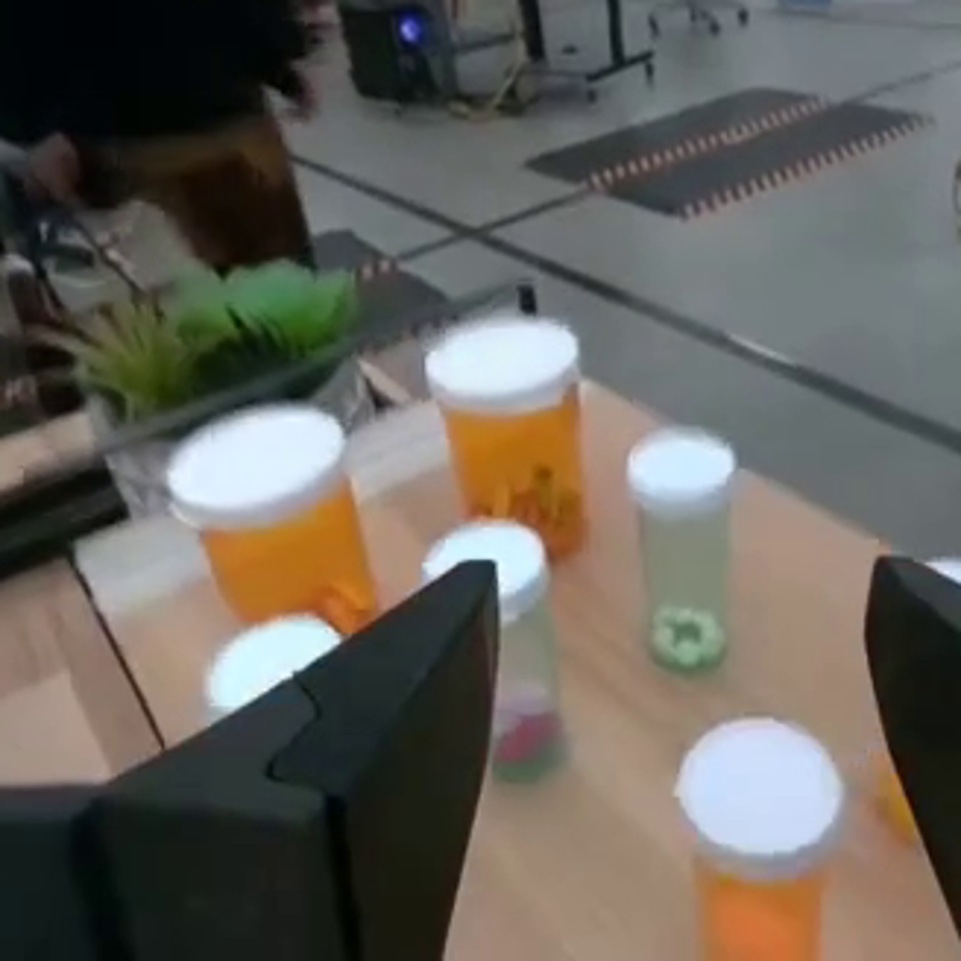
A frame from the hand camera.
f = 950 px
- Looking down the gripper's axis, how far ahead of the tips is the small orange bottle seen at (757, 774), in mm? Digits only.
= 32
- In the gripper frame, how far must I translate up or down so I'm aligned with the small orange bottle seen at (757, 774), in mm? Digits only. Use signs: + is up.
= -52
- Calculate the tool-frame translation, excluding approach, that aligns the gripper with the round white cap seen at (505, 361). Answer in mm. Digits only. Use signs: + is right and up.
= [-39, -21]
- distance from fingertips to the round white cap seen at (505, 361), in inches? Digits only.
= 7
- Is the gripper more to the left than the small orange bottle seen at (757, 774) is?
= Yes.
